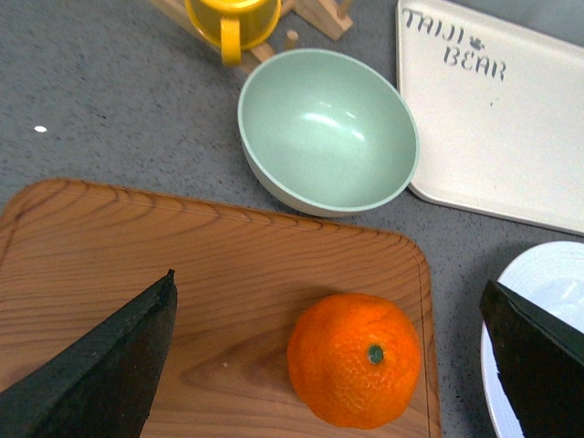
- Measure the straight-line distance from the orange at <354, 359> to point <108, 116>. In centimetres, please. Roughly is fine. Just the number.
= 25
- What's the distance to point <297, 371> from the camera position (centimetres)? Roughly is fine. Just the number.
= 20
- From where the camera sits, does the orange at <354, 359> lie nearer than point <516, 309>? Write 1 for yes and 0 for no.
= 0
